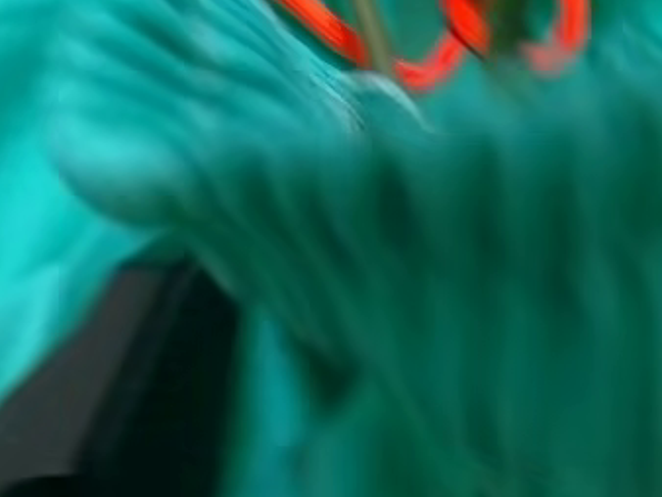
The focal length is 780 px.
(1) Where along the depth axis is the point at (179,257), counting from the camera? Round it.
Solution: 8cm
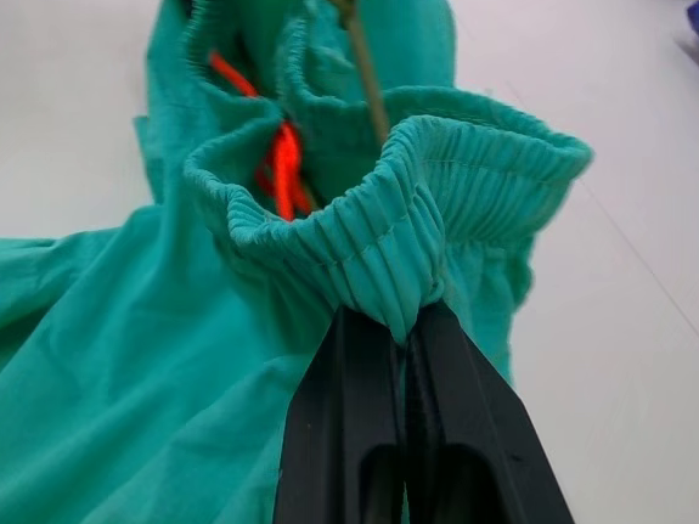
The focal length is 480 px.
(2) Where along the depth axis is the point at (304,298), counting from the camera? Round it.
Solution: 10cm
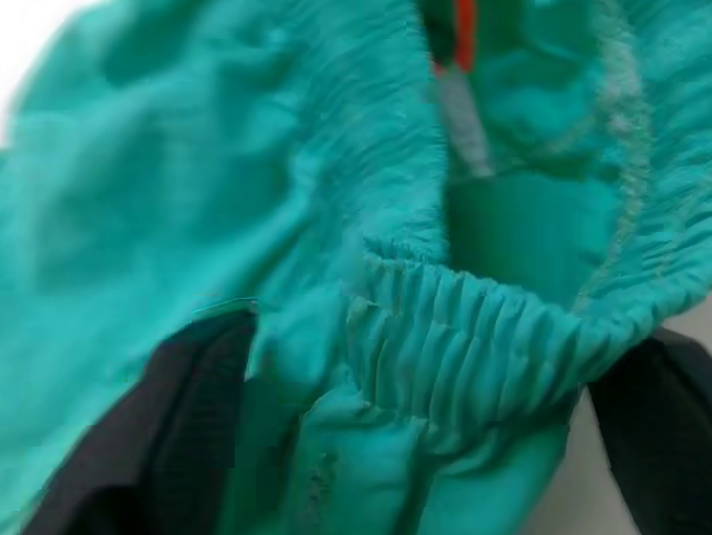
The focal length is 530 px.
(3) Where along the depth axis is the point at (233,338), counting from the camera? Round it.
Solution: 9cm
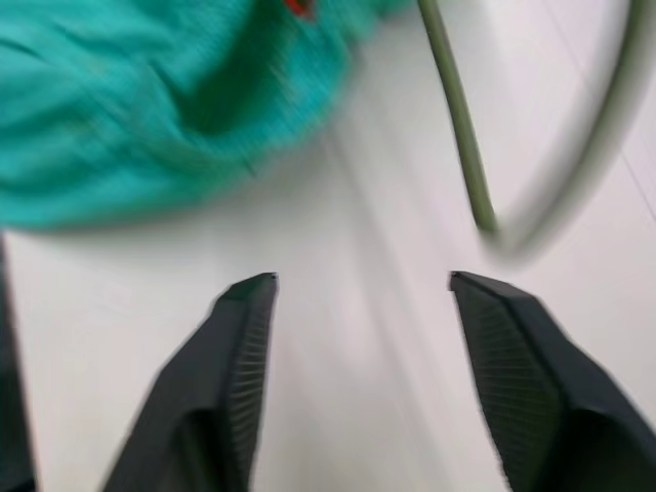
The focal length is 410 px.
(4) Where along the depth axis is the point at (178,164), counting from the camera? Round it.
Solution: 17cm
